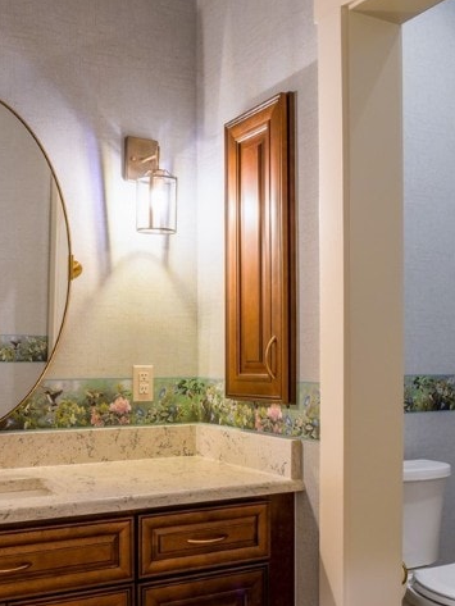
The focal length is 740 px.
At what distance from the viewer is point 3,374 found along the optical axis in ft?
7.26

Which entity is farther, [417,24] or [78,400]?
[417,24]

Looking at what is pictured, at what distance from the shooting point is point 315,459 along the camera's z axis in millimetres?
2005

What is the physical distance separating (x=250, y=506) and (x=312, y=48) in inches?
49.6

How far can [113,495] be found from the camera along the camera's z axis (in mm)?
1810

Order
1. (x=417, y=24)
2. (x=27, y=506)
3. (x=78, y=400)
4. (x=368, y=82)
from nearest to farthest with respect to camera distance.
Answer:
1. (x=27, y=506)
2. (x=368, y=82)
3. (x=78, y=400)
4. (x=417, y=24)

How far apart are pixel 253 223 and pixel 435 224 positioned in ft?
3.80

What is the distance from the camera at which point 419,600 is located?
2.52 m

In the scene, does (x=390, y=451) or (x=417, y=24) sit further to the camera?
(x=417, y=24)

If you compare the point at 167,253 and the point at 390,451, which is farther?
the point at 167,253

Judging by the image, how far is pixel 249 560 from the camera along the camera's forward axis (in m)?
1.97

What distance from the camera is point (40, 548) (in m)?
1.68

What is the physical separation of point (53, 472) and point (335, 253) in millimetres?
1055

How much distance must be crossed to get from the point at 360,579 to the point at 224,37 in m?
1.74

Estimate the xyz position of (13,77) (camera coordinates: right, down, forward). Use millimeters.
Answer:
(-660, -692, 2321)

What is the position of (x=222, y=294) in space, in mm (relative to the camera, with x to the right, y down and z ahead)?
(-18, -28, 2451)

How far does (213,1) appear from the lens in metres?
2.58

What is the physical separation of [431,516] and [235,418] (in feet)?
3.08

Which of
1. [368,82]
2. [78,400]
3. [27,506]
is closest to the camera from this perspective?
[27,506]

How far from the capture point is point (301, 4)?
2.14 metres

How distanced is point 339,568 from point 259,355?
2.13 ft

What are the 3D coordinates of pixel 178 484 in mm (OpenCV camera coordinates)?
(-131, 491, 1963)

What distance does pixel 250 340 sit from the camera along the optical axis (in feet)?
7.37
